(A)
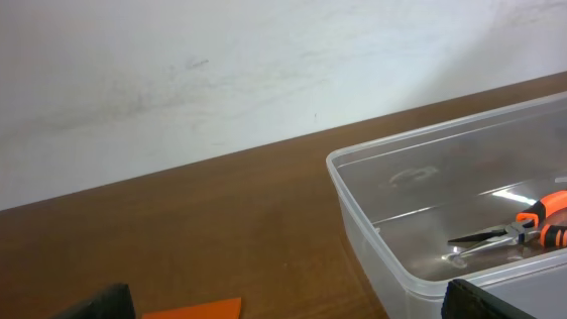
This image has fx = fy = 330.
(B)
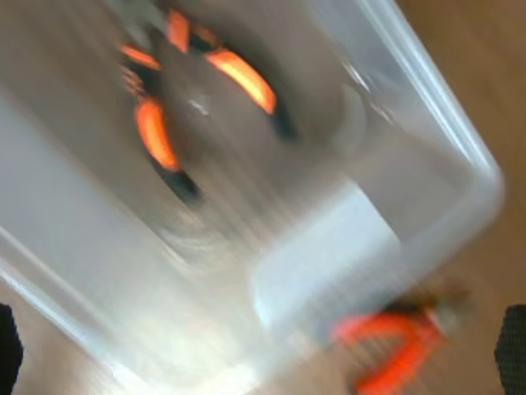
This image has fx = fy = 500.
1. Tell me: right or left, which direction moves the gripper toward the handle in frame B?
left
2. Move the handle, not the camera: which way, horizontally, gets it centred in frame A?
left
